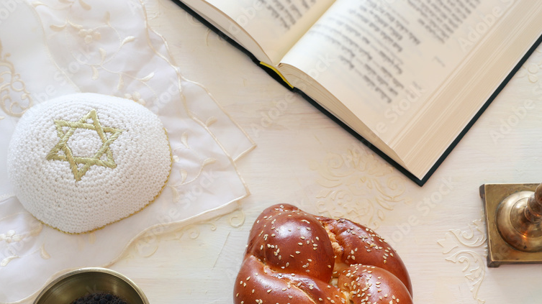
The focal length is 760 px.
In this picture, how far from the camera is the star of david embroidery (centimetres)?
70.5
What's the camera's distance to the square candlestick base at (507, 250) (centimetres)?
74.2
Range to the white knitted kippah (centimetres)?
70.6
